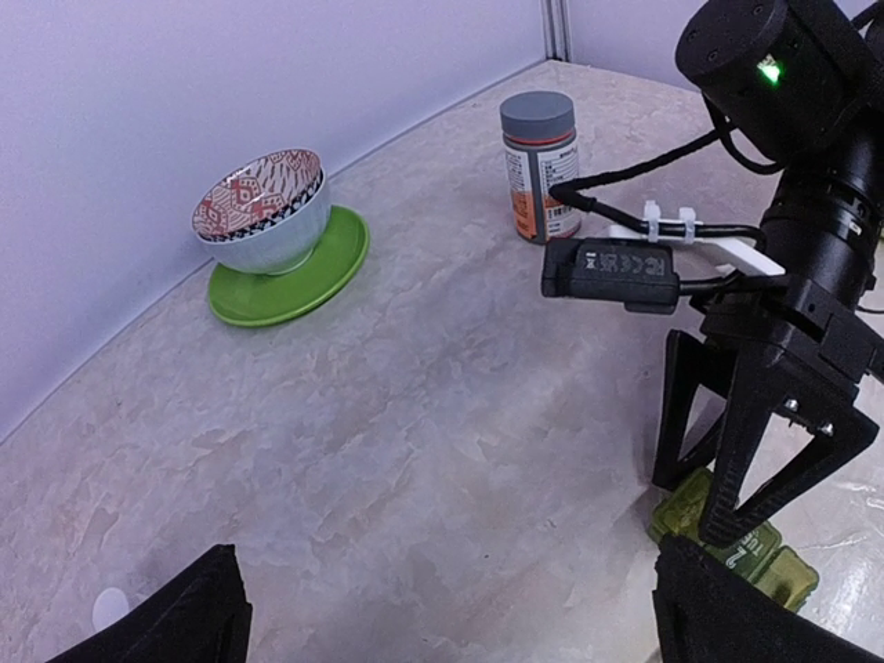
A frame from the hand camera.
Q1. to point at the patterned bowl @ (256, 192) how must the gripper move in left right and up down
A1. 173 mm left, 20 mm up

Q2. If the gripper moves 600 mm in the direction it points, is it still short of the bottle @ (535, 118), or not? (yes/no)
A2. no

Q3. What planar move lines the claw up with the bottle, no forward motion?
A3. 60 mm right, 83 mm up

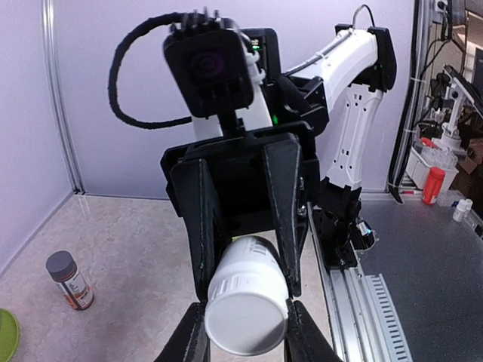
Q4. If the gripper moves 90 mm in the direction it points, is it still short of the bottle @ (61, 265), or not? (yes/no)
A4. yes

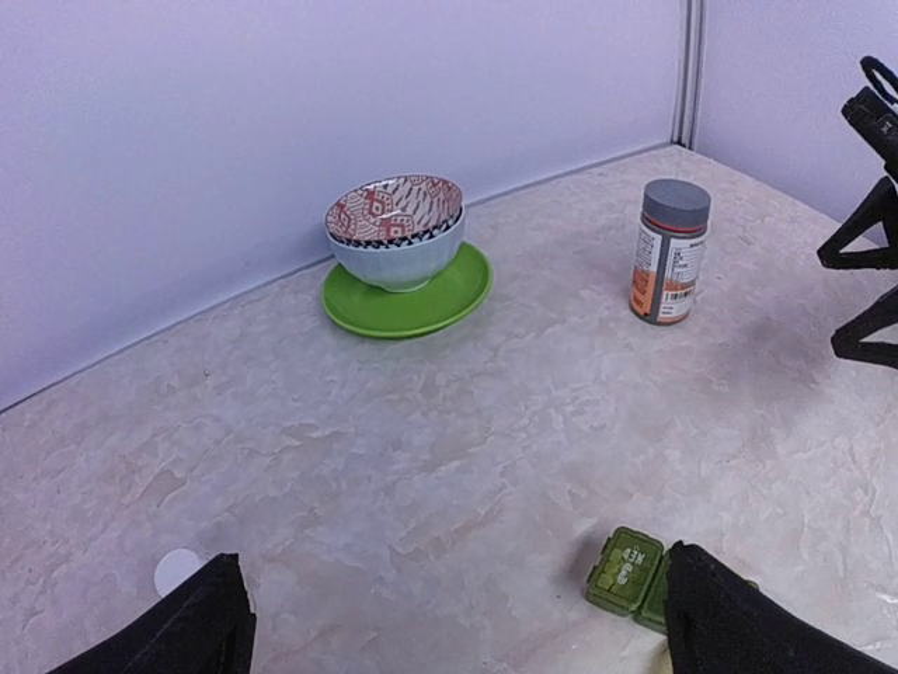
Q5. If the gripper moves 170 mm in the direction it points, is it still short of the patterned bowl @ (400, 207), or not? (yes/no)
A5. yes

